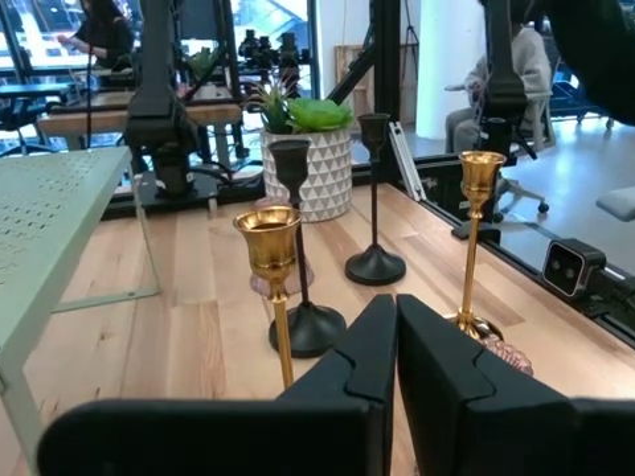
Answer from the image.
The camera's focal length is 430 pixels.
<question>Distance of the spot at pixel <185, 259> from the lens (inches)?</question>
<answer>~21.6 inches</answer>
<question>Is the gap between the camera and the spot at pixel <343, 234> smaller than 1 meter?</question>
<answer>yes</answer>
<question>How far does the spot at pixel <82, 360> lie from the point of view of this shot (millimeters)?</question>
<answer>~381 millimeters</answer>
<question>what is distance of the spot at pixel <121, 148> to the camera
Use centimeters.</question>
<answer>~42.1 centimeters</answer>
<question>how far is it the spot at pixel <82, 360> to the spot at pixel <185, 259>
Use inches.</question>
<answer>~7.4 inches</answer>
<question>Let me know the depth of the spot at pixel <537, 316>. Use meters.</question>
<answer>~0.381 meters</answer>
